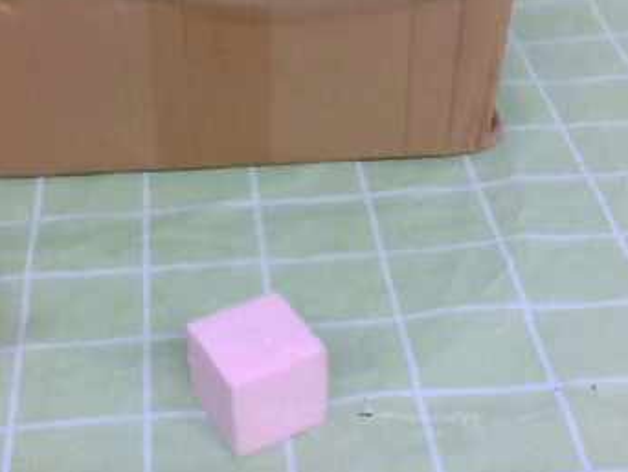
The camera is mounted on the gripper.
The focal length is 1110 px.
Check whether the distance from the camera to the pink cube at column 259, row 370 is below 20cm. Return JSON.
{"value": false}
Check which of pixel column 294, row 79 and pixel column 186, row 434 is farther from the camera. Return JSON.
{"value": "pixel column 294, row 79"}
How do pixel column 518, row 274 and pixel column 171, row 414 compare, which is closer to the camera? Return JSON.
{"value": "pixel column 171, row 414"}
Need to know if pixel column 537, row 74 is further from the camera than pixel column 439, row 56. Return JSON.
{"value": true}
What depth does the camera see pixel column 96, row 26 at? Use centimeters. Return JSON.
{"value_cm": 45.9}
how far apart pixel column 96, row 26 and the pink cube at column 259, row 370
Use centimeters. Return JSON.
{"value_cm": 17.7}
